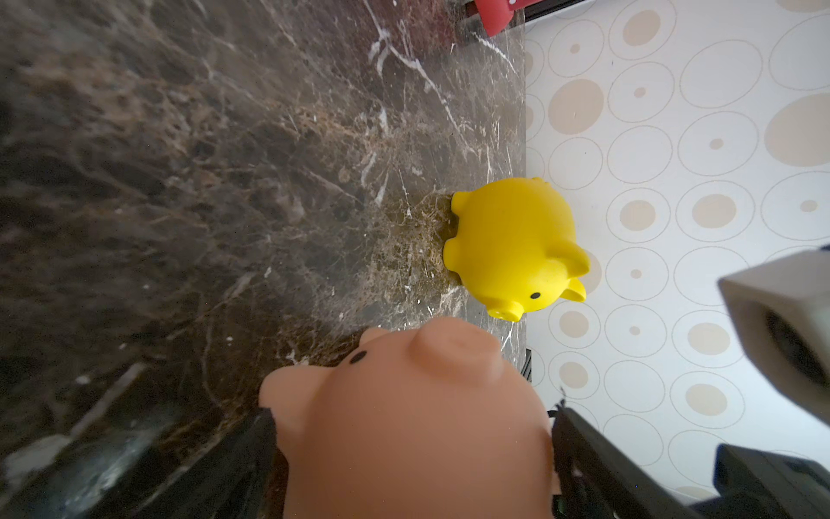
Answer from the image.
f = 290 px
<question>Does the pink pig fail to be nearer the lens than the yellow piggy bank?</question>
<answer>no</answer>
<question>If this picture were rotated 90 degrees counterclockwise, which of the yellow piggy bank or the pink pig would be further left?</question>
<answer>the yellow piggy bank</answer>
